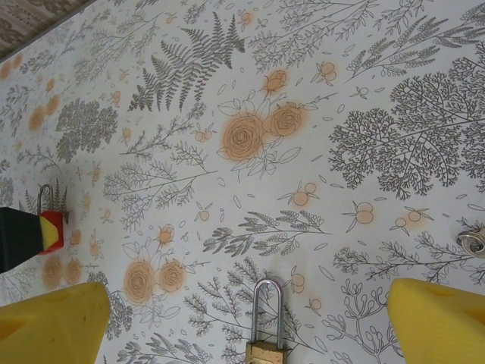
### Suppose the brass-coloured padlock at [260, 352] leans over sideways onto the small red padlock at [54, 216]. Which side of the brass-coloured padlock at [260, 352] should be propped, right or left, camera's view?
left

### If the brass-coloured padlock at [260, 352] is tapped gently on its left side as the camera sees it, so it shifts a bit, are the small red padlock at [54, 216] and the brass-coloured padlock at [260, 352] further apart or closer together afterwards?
further apart

